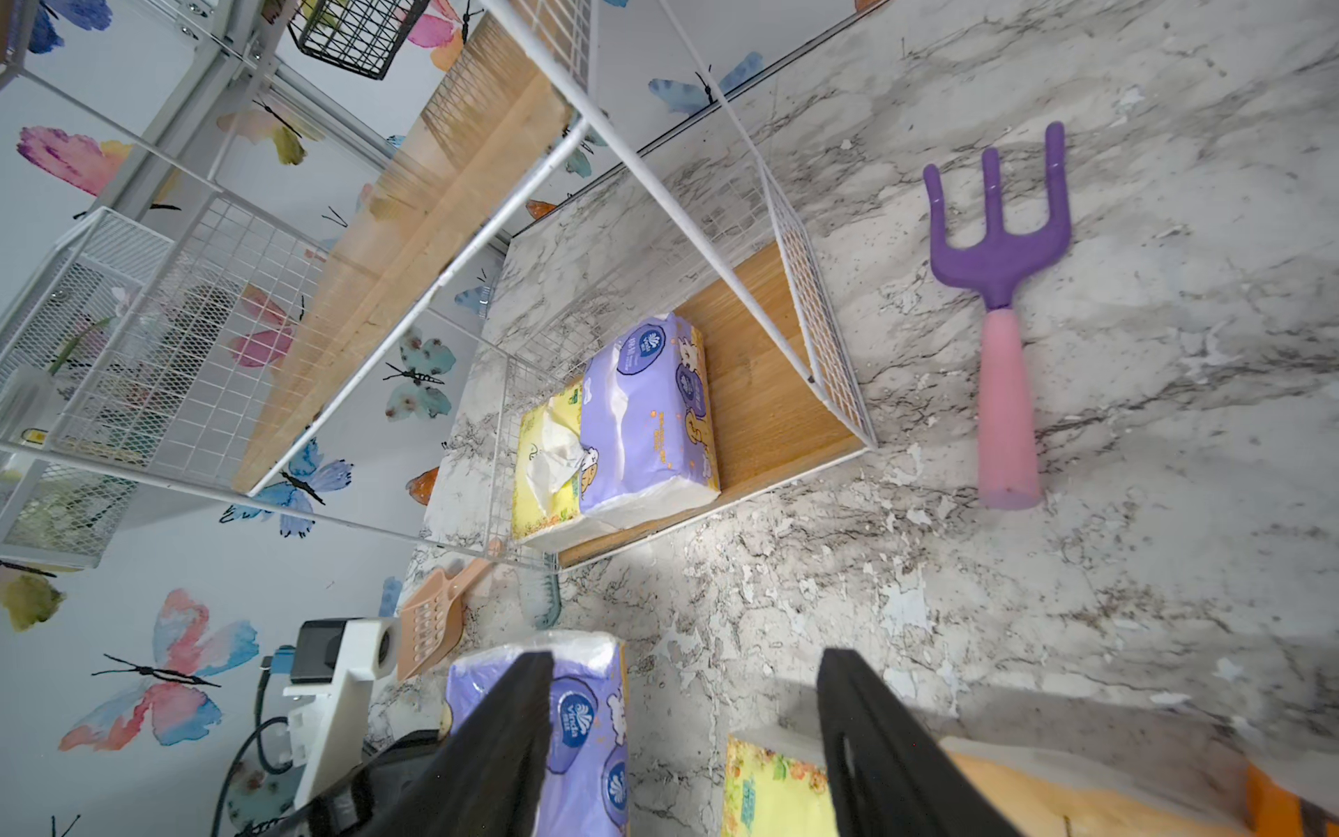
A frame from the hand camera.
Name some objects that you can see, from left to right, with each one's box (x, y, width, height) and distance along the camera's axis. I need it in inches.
- yellow tissue pack: [512, 381, 101, 170], 14.7 in
- purple tissue pack: [580, 314, 140, 215], 12.8 in
- yellow tissue pack: [721, 735, 117, 102], 8.8 in
- purple garden fork: [923, 121, 148, 389], 11.0 in

